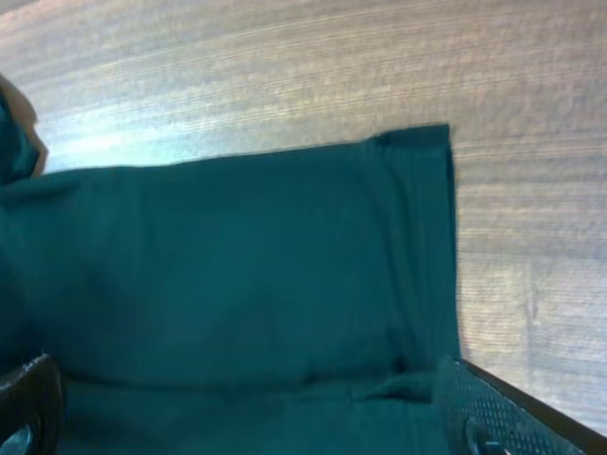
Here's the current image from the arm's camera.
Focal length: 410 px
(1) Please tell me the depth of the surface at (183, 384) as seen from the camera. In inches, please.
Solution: 11.0 in
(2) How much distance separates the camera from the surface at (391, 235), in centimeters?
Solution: 25.6 cm
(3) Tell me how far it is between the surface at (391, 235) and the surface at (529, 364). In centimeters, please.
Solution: 9.7 cm
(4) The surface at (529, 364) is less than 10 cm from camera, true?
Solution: No
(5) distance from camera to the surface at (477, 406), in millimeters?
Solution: 83 mm
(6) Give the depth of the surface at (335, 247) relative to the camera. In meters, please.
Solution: 0.265 m
